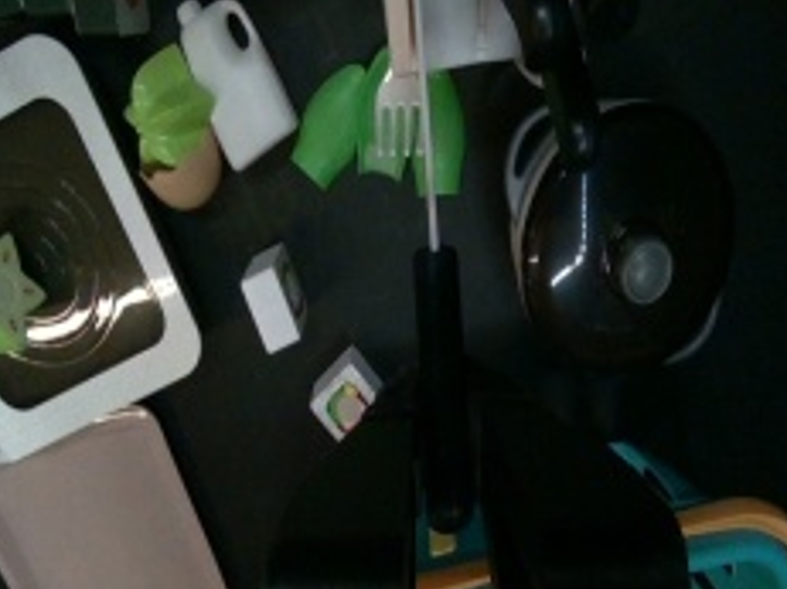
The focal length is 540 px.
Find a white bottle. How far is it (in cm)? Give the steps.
Position in the image: (253, 114)
Endpoints: (208, 88), (272, 62)
Apparent span = √((272 - 208)² + (88 - 62)²) = 69 px
True span ≈ 3.4 cm
Distance = focal length · true span / apparent span = 540 · 3.4 / 69 = 26.6 cm
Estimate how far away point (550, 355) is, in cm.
35.7
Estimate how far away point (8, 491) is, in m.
0.369
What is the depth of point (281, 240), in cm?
32.7
